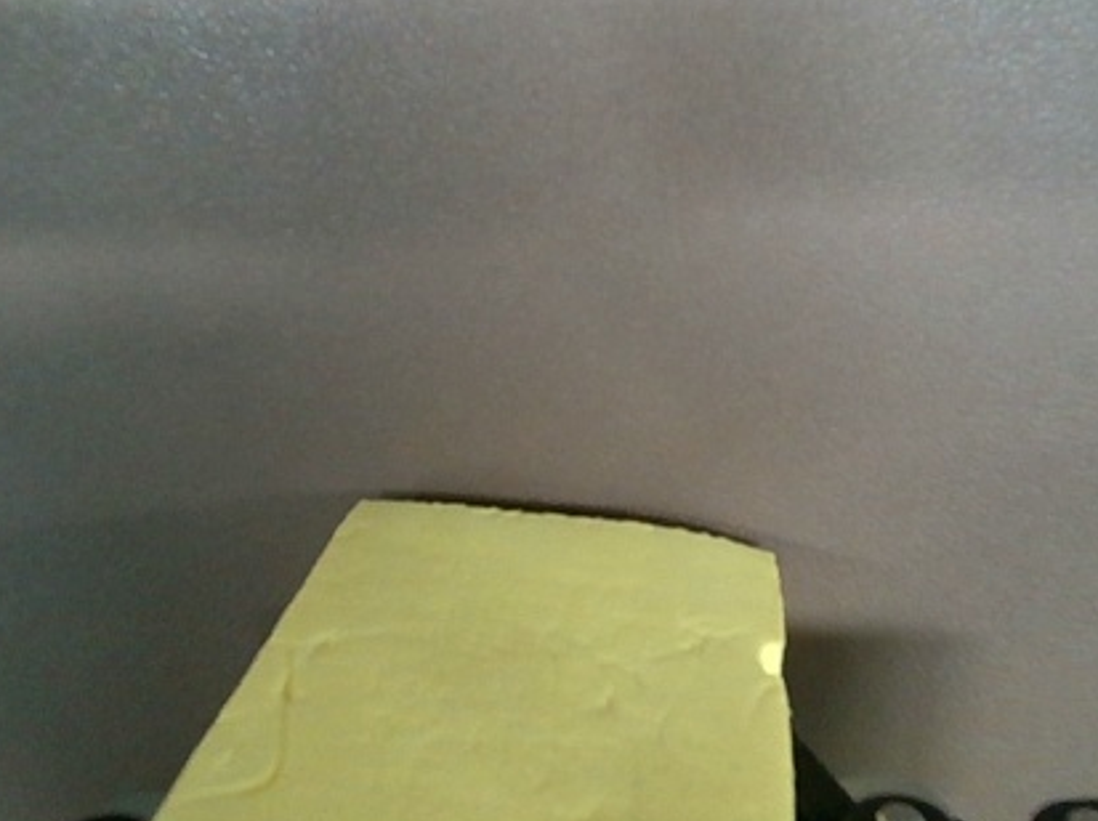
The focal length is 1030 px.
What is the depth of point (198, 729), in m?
0.16
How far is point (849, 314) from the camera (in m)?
0.13
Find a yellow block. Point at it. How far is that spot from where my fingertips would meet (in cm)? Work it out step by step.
Where the fingertips would meet: at (542, 702), depth ≈ 16.4 cm
Yellow block: at (506, 729), depth ≈ 11.0 cm
Forward = object depth − fingertip depth = 11.0 − 16.4 = -5.4 cm
Right of the fingertips ≈ 0.0 cm
Down from the fingertips ≈ -1.7 cm
Straight-line distance = √(forward² + right² + down²) = √((-5.4)² + 0.0² + (-1.7)²) = 5.7 cm
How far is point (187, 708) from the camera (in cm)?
16.3
